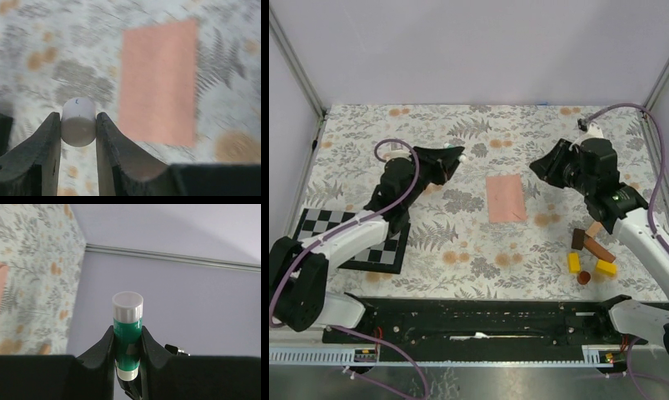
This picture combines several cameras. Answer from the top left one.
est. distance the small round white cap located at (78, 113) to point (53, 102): 34.2 cm.
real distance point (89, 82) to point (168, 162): 17.1 cm.
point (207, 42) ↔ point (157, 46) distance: 6.5 cm.
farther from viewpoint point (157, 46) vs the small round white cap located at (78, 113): Point (157, 46).
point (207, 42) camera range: 35.9 cm.
